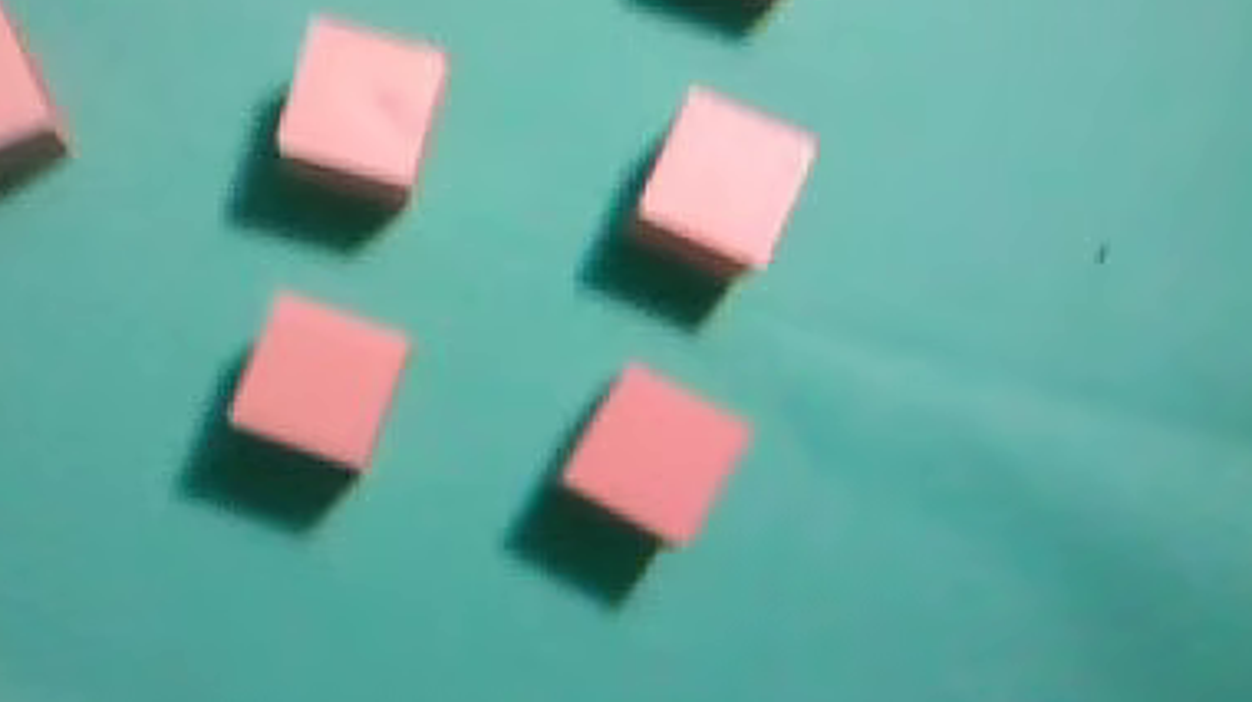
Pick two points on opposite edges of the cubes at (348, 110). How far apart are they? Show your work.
Physical span ~ 3.1 cm
Endpoints: (286, 92), (429, 134)
Apparent span = sqrt((429 - 286)**2 + (134 - 92)**2) = 149 px
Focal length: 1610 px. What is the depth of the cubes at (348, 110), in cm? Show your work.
Depth = focal length * physical span / apparent span = 1610 * 3.1 / 149 = 33.5 cm
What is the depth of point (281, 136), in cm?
34.3
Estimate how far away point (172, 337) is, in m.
0.363
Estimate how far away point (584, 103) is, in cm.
37.8
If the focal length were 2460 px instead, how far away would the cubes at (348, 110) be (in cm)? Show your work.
Depth = focal length * physical span / apparent span = 2460 * 3.1 / 149 = 51.2 cm
